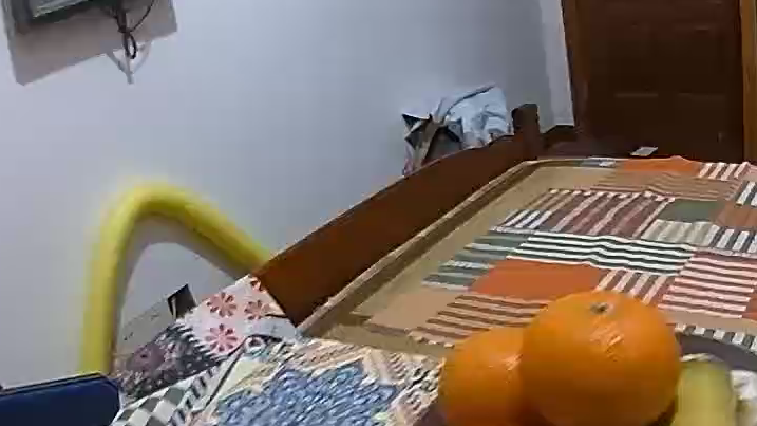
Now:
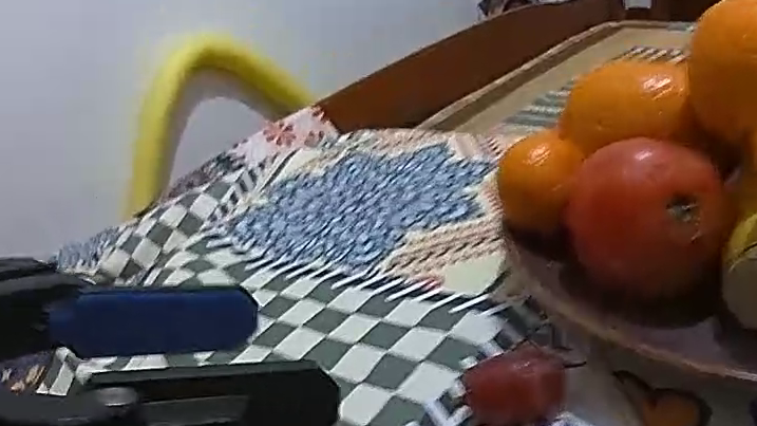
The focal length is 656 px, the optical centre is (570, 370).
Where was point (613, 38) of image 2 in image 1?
[530, 179]
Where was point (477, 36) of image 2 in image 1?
[400, 193]
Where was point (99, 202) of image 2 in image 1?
[51, 349]
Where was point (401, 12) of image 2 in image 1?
[333, 152]
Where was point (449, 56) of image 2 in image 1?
[374, 216]
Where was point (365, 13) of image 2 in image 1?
[298, 155]
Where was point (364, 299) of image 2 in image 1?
out of view
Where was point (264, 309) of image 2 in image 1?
out of view
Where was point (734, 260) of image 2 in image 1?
out of view
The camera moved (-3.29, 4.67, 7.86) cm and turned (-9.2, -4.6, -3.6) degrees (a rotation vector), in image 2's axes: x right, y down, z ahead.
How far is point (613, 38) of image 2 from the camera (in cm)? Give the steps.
In image 1: (530, 179)
Lens distortion: too large to triangulate
Estimated depth ≈ 118.0 cm
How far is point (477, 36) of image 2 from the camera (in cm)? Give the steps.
In image 1: (400, 193)
Lens distortion: too large to triangulate
Estimated depth ≈ 93.3 cm
